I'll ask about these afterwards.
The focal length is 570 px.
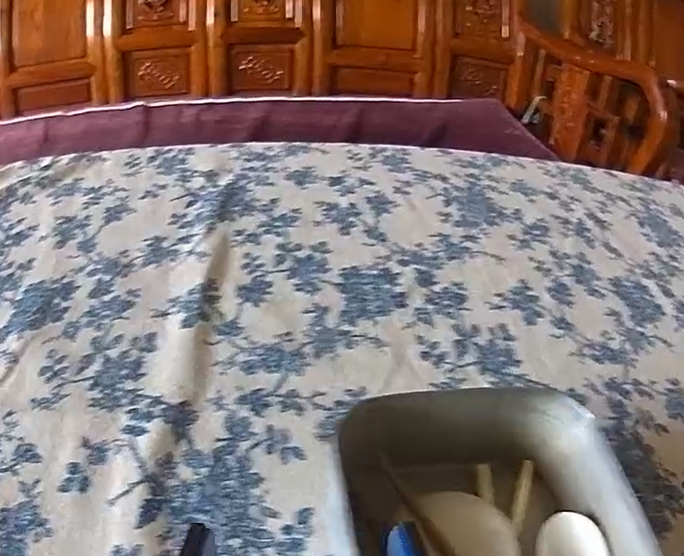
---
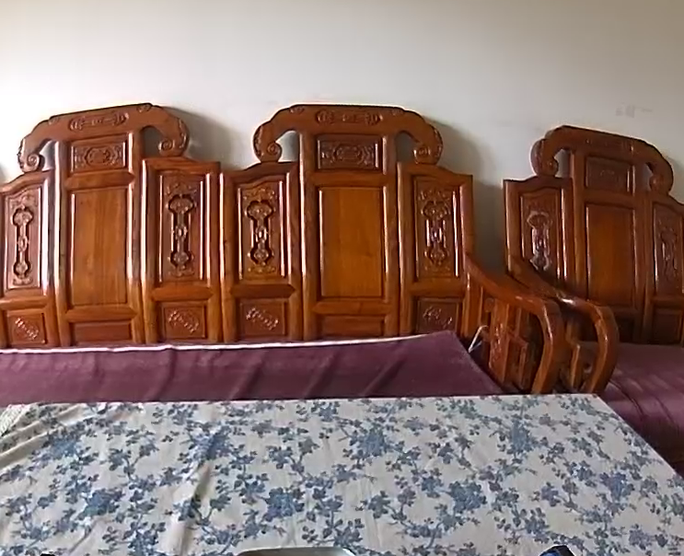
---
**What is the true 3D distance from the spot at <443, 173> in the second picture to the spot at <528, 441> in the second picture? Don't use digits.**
Ninety-five centimetres

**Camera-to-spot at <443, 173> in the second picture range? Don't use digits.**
One hundred fifty-nine centimetres

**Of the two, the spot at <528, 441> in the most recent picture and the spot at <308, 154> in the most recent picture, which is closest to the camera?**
The spot at <528, 441> in the most recent picture

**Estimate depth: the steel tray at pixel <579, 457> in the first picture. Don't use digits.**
Twenty-four centimetres

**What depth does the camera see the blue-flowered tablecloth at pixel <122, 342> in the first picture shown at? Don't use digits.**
Thirty-three centimetres

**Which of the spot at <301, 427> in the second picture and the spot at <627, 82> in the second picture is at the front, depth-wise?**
The spot at <301, 427> in the second picture

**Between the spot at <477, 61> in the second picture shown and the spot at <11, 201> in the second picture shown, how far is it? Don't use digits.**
One hundred forty-three centimetres

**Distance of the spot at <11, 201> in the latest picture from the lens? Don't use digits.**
One hundred forty-nine centimetres

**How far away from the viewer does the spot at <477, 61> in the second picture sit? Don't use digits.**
One hundred fifty-nine centimetres

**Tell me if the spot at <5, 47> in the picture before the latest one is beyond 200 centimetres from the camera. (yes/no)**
No

